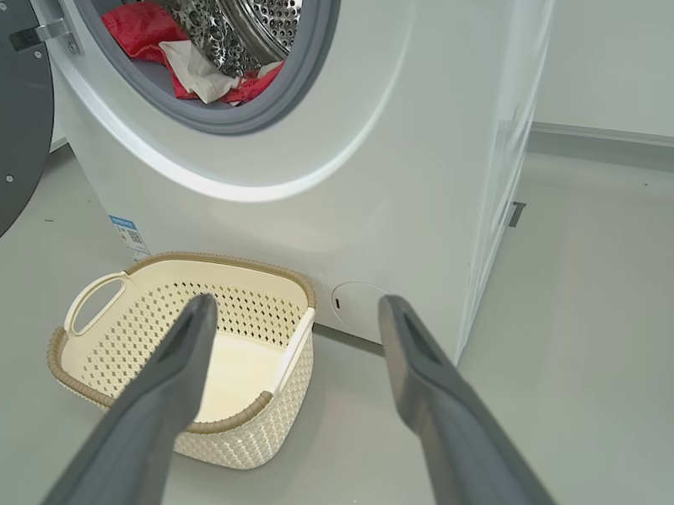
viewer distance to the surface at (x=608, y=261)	0.659 m
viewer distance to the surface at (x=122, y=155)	0.515 m
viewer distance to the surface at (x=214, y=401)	0.475 m
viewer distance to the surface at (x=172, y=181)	0.503 m
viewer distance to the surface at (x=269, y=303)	0.509 m
